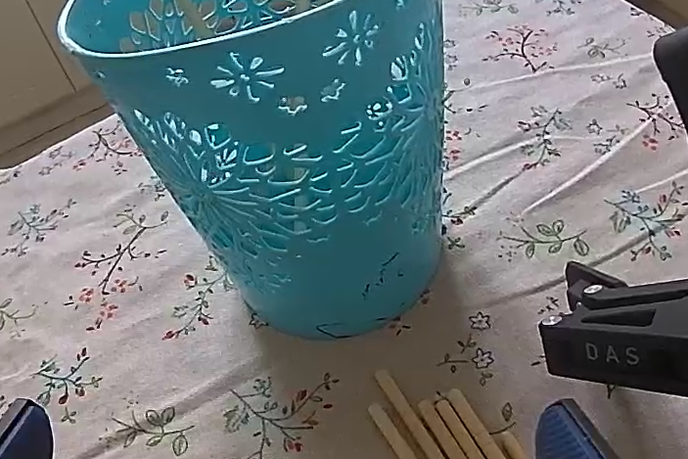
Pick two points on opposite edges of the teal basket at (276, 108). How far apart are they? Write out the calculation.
Actual size ≈ 11.0 cm
Edge pixels: (112, 108), (442, 104)
Size in pixels = √((442 − 112)² + (108 − 104)²) = 330 px
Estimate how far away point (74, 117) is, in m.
1.276
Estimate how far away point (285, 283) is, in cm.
23.5
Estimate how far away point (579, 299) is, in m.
0.214
